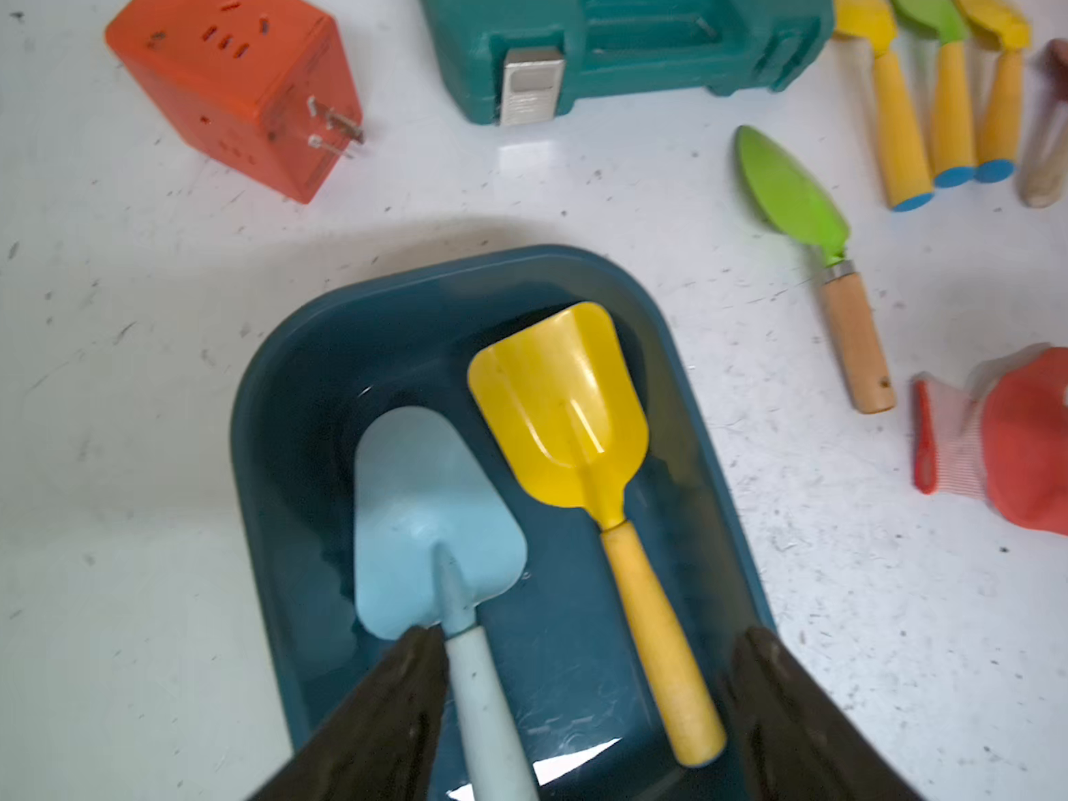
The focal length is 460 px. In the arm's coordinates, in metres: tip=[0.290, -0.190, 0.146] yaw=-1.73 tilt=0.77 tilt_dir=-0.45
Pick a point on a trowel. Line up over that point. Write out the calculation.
Trowel: at (433, 523)
Where the gripper would land: (518, 579)
Error right in the image ≈ -0.040 m
Error up in the image ≈ 0.023 m
Image right, in the arm's axes = (cos(yaw), sin(yaw)) = (cos(-1.73), sin(-1.73)) = (-0.159, -0.987)
Image up, in the arm's axes = (-sin(yaw), cos(yaw)) = (0.987, -0.159)
Move = error right × image right + error up × image up = -0.040 × (-0.159, -0.987) + 0.023 × (0.987, -0.159) = (0.029, 0.036) m
Target = tip + move = (0.290, -0.190) + (0.029, 0.036) = (0.319, -0.154) m
Distance to move = √(0.029² + 0.036²) = 0.046 m
Lined up to begin with (within 0.02 m)? 0.046 ≥ 0.02, so no
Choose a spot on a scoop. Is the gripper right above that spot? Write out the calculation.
Scoop: at (559, 407)
Where the gripper would land: (518, 579)
Error right in the image ≈ 0.014 m
Error up in the image ≈ 0.072 m
Image right, in the arm's axes = (cos(yaw), sin(yaw)) = (cos(-1.73), sin(-1.73)) = (-0.159, -0.987)
Image up, in the arm's axes = (-sin(yaw), cos(yaw)) = (0.987, -0.159)
Move = error right × image right + error up × image up = 0.014 × (-0.159, -0.987) + 0.072 × (0.987, -0.159) = (0.069, -0.025) m
Target = tip + move = (0.290, -0.190) + (0.069, -0.025) = (0.359, -0.215) m
Distance to move = √(0.069² + (-0.025)²) = 0.073 m
Lined up (within 0.02 m)? 0.073 ≥ 0.02, so no
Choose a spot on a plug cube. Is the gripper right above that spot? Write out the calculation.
Plug cube: at (221, 83)
Where the gripper would land: (518, 579)
Error right in the image ≈ -0.128 m
Error up in the image ≈ 0.178 m
Image right, in the arm's axes = (cos(yaw), sin(yaw)) = (cos(-1.73), sin(-1.73)) = (-0.159, -0.987)
Image up, in the arm's axes = (-sin(yaw), cos(yaw)) = (0.987, -0.159)
Move = error right × image right + error up × image up = -0.128 × (-0.159, -0.987) + 0.178 × (0.987, -0.159) = (0.196, 0.098) m
Target = tip + move = (0.290, -0.190) + (0.196, 0.098) = (0.486, -0.092) m
Distance to move = √(0.196² + 0.098²) = 0.219 m
Lined up (within 0.02 m)? 0.219 ≥ 0.02, so no
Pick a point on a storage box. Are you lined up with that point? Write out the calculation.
Storage box: at (276, 444)
Where the gripper would land: (518, 579)
Error right in the image ≈ -0.096 m
Error up in the image ≈ 0.050 m
Image right, in the arm's axes = (cos(yaw), sin(yaw)) = (cos(-1.73), sin(-1.73)) = (-0.159, -0.987)
Image up, in the arm's axes = (-sin(yaw), cos(yaw)) = (0.987, -0.159)
Move = error right × image right + error up × image up = -0.096 × (-0.159, -0.987) + 0.050 × (0.987, -0.159) = (0.065, 0.087) m
Target = tip + move = (0.290, -0.190) + (0.065, 0.087) = (0.355, -0.103) m
Distance to move = √(0.065² + 0.087²) = 0.109 m
Lined up (within 0.02 m)? 0.109 ≥ 0.02, so no
